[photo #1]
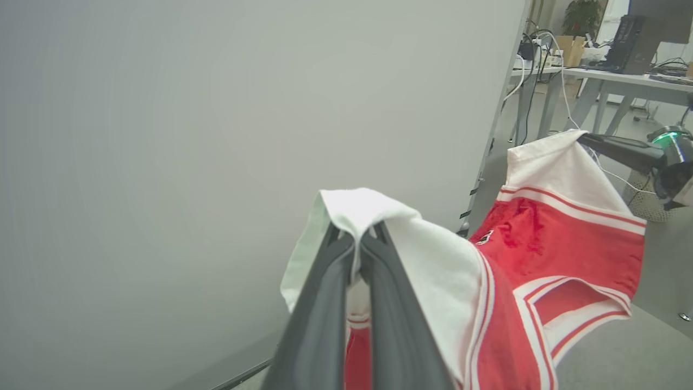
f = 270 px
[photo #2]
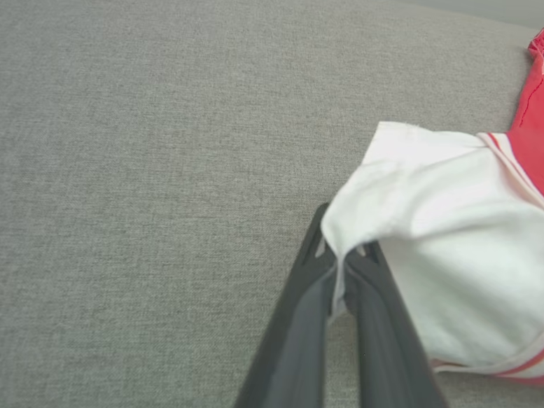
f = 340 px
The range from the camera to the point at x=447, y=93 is 248mm.
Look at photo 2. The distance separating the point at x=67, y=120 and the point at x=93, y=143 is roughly 24mm.
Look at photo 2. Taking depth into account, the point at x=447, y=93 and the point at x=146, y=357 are 260mm apart.
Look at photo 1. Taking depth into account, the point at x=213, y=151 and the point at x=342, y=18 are 288mm apart.
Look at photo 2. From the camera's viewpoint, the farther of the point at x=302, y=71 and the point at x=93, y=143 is the point at x=302, y=71.
